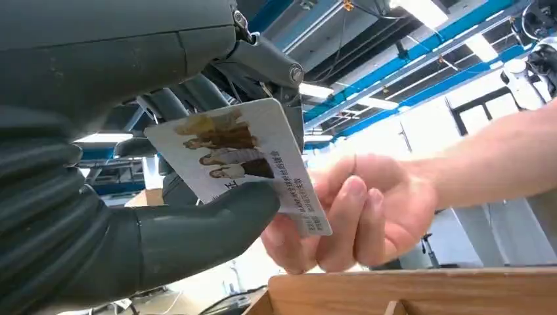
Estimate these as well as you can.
Which one is closer up, point x=465, y=275 or point x=283, y=299?
(a) point x=465, y=275
(b) point x=283, y=299
a
Roughly how far is point x=494, y=274 from point x=360, y=275 in the actual scene?
(a) 1.5 cm
(b) 2.8 cm
(c) 5.5 cm
(d) 10.8 cm
c
point x=489, y=273 further than 22 cm from cam
(a) Yes
(b) No
b
How far does point x=326, y=289 lie from the point of view of this shot?
(a) 25.0 cm
(b) 42.2 cm
(c) 8.8 cm
(d) 14.9 cm
d
Can you tell how far point x=360, y=275 is from the camera?
(a) 20.4 cm
(b) 31.6 cm
(c) 48.7 cm
(d) 13.2 cm
d
